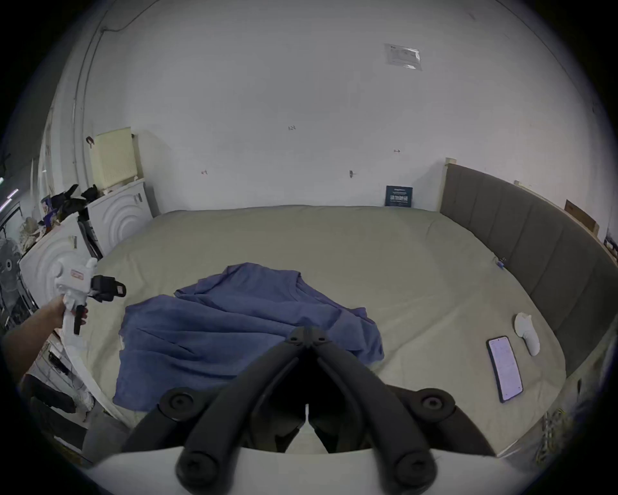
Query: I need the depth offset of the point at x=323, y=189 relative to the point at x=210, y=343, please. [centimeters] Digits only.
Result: 79.3
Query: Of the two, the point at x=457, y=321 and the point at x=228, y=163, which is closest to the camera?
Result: point at x=457, y=321
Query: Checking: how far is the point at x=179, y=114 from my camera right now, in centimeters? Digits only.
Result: 84.0
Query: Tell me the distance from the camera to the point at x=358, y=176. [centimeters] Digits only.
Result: 99.8
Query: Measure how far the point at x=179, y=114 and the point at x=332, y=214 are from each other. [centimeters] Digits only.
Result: 128.2
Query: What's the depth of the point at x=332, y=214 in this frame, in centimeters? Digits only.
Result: 92.6
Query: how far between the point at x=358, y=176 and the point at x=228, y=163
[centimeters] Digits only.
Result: 82.3
